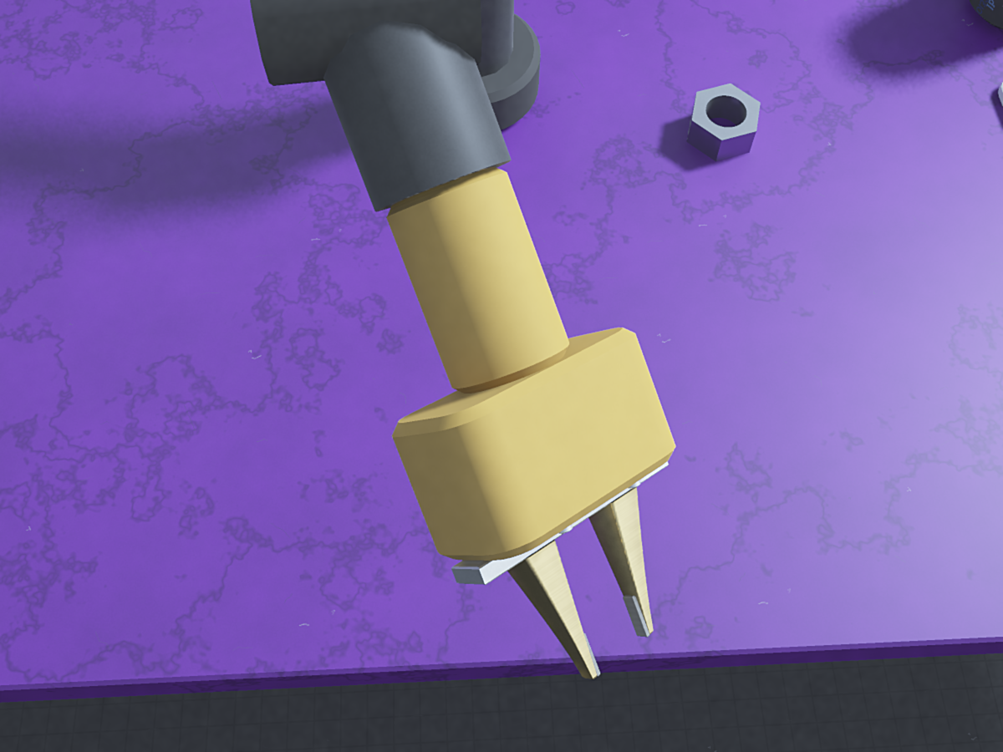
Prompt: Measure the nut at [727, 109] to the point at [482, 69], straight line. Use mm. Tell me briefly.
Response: The distance is about 153 mm.

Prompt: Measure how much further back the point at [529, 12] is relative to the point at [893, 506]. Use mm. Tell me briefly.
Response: The point at [529, 12] is 154 mm farther back.

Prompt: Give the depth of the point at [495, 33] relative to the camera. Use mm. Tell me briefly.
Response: It's 637 mm away.

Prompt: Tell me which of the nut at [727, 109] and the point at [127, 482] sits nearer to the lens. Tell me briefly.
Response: The point at [127, 482].

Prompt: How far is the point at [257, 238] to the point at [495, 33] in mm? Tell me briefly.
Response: They're about 180 mm apart.

